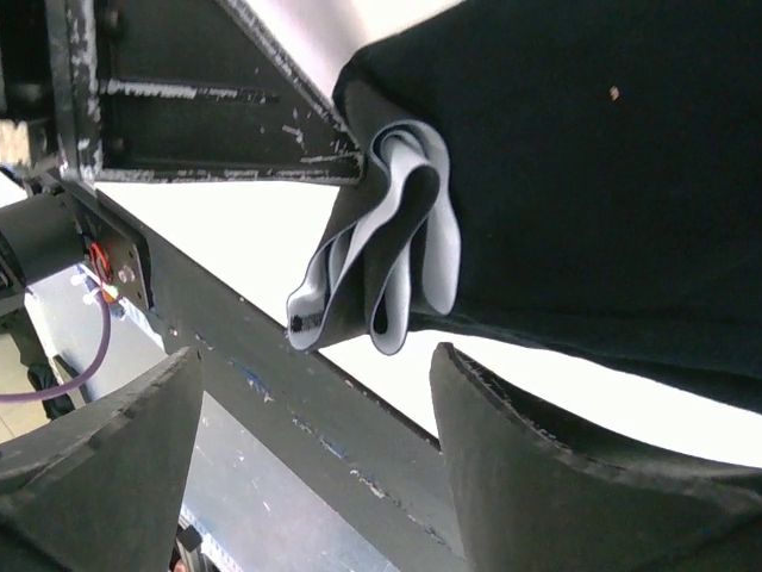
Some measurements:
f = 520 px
How far are you from the black cloth at pixel (637, 167)? Measure from the fingertips. A rough figure will do. Say it as you would aloud.
Answer: Four inches.
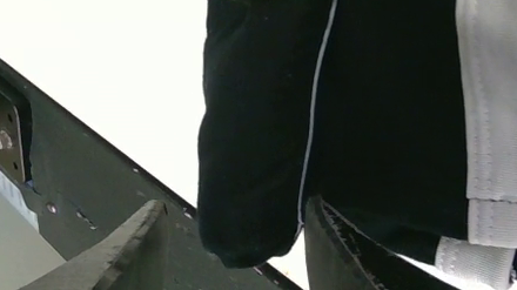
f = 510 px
How far are you from the white waistband at pixel (507, 73)? Measure from the fingertips. A rough figure will do. Say it as you would aloud.
Answer: Three inches.
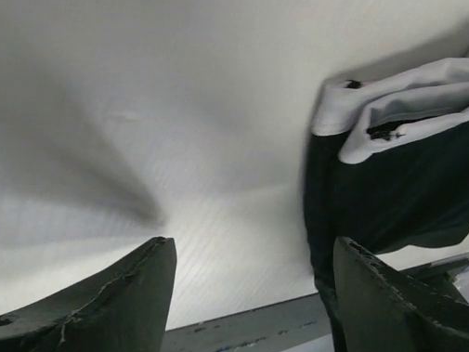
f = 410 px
How far are you from the underwear at pixel (434, 163)? Measure from the fingertips. A rough figure will do. Say it as you would aloud.
Answer: Four inches.
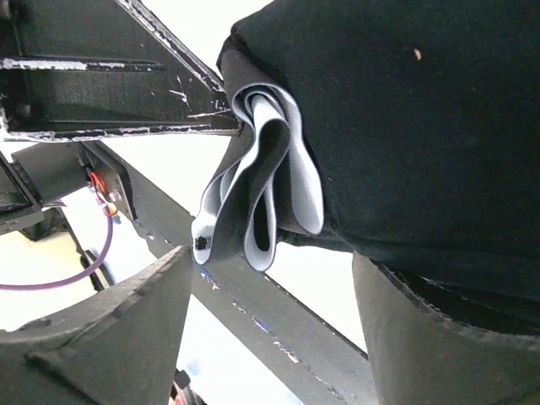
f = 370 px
How far are you from the folded white waistband at pixel (263, 190)? Measure from the fingertips. A rough figure will do. Say it as you would aloud.
Answer: One inch.
